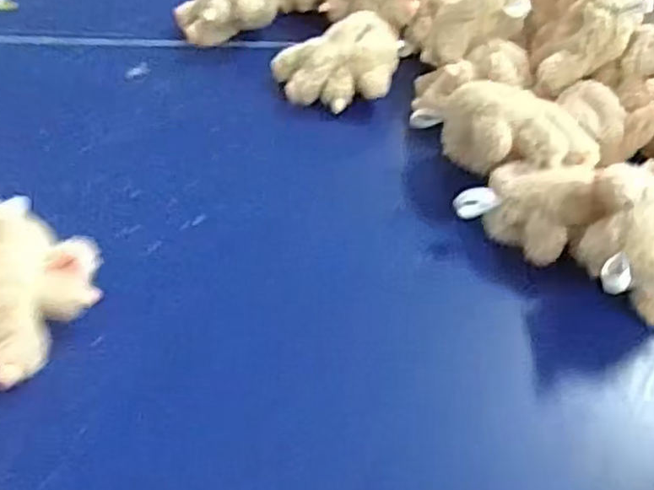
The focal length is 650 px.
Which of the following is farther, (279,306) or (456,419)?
(279,306)

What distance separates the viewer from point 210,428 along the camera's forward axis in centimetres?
40.4

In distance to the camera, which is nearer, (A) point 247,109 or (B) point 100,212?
(B) point 100,212

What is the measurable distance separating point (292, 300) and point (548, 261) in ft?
0.630

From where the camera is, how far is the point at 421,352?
1.480 feet

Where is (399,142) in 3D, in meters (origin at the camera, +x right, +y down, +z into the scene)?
(0.066, -0.093, 0.602)

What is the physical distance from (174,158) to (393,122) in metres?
0.205

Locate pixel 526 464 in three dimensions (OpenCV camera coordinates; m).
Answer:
(0.122, 0.134, 0.392)

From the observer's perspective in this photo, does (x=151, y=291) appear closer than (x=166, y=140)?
Yes

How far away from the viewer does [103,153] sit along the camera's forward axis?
0.594m

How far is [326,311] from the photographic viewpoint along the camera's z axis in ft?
1.548

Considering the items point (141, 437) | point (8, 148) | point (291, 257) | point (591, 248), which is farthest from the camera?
point (8, 148)

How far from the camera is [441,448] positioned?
1.325ft

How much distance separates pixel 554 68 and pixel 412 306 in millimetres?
257

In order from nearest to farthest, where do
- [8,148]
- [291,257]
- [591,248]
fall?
[591,248], [291,257], [8,148]

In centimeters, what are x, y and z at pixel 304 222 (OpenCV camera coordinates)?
(-1.9, -1.8, 54.0)

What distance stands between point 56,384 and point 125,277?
0.090 metres

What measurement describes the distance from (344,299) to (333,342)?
39 millimetres

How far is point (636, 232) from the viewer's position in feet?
1.385

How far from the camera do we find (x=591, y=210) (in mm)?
486

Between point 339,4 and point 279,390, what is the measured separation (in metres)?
0.455

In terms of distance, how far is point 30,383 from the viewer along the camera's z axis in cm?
42.0

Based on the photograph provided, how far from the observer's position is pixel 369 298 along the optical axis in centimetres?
48.2
